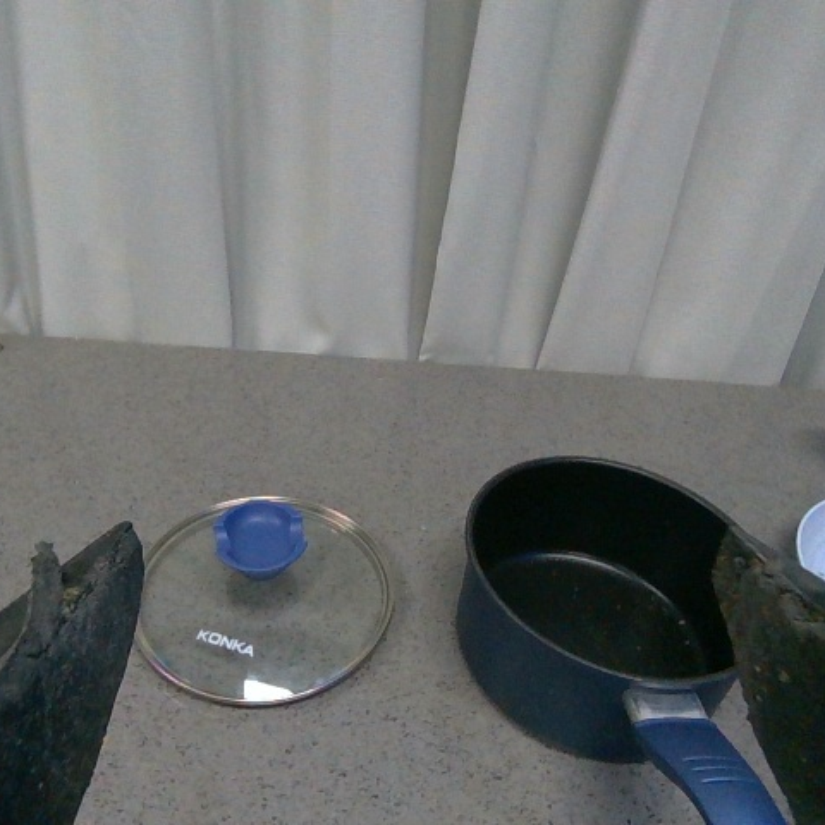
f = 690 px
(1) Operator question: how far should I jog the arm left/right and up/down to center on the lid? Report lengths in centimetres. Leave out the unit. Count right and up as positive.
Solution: -7.0, -25.2
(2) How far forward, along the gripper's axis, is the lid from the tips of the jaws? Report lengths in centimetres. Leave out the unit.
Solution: 25.3
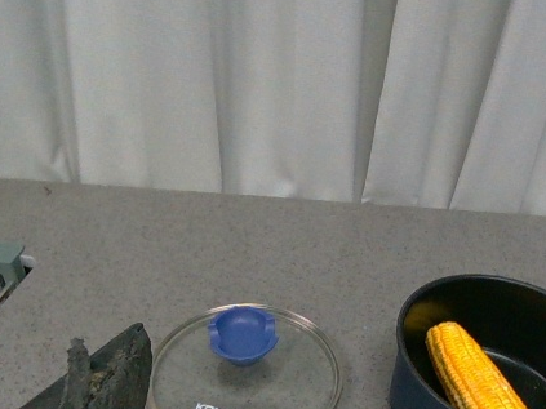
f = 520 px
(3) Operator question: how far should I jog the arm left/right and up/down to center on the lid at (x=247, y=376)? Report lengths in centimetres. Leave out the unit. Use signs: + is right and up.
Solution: -6.8, -25.2
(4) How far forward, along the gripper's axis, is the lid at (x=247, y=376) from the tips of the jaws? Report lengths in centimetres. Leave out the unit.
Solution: 25.4
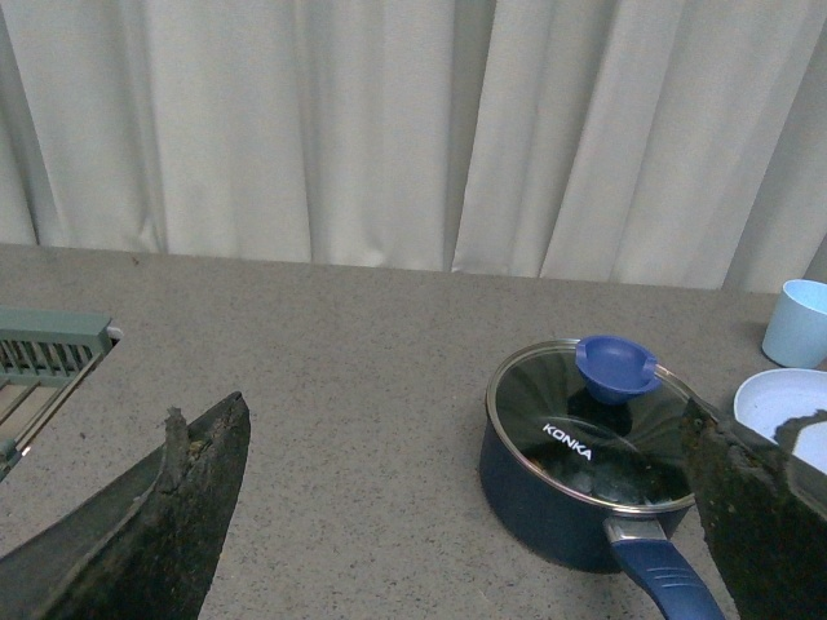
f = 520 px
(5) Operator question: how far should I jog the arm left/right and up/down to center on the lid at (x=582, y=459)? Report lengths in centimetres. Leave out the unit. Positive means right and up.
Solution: +10.2, -18.3
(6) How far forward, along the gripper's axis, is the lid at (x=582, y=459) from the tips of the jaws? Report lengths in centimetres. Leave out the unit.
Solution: 16.8
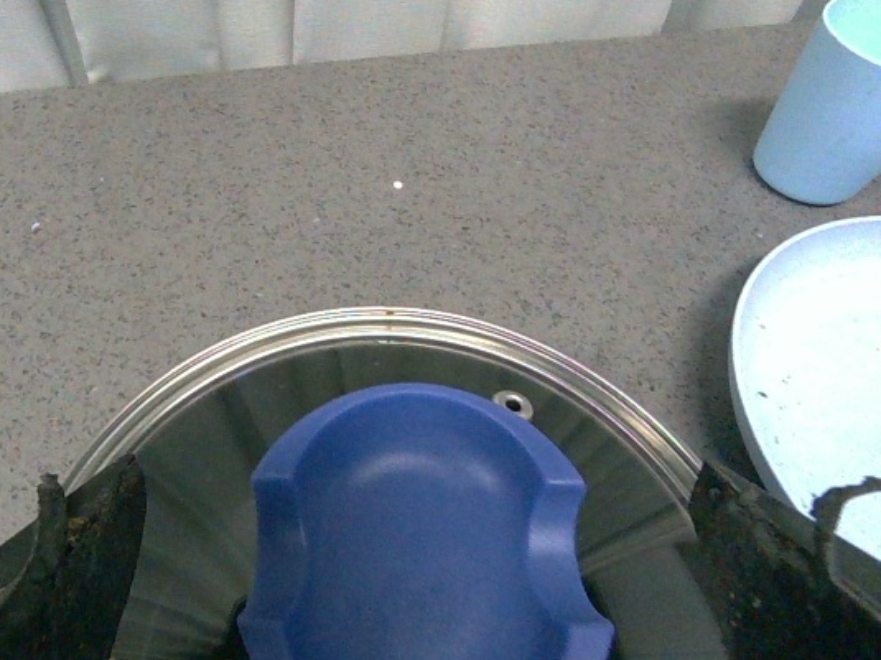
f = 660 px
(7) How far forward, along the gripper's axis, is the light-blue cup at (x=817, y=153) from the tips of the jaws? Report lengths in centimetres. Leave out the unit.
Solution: 26.1
